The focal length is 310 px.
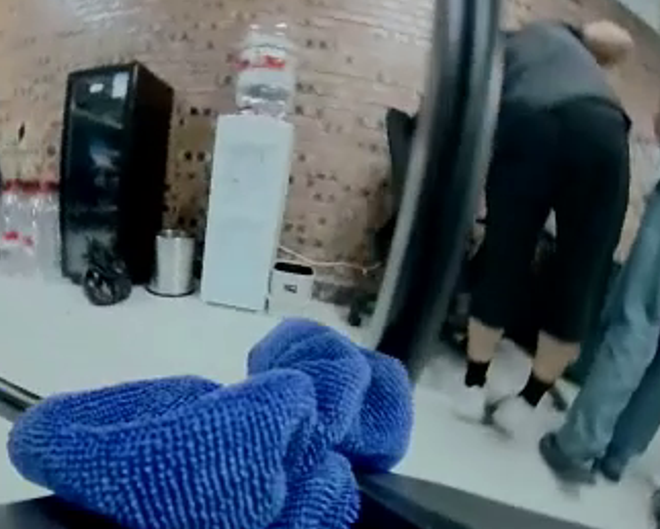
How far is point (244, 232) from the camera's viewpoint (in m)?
1.193

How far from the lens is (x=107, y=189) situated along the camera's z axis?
1059 millimetres

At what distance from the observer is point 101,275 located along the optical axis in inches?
40.03

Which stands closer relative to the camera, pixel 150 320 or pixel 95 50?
pixel 150 320

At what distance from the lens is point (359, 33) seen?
1400 mm

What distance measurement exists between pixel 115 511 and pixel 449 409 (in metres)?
1.049

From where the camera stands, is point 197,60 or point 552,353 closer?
point 552,353

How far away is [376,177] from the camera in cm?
153.9

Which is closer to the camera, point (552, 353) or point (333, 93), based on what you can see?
point (552, 353)

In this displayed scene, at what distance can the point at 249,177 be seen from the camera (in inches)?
45.35

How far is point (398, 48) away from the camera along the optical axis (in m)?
1.426

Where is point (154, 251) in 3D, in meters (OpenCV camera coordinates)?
(-0.755, -0.077, 1.228)

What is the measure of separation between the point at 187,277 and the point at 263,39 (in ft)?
3.370

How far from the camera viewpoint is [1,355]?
548 millimetres

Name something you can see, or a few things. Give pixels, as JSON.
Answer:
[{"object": "black frame bar", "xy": [460, 70]}, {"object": "cloth", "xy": [226, 480]}, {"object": "water dispenser", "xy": [249, 201]}]

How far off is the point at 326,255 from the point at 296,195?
0.333 meters

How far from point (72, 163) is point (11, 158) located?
1.324 feet

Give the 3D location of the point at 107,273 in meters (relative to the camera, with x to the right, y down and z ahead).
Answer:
(-0.859, 0.011, 1.027)
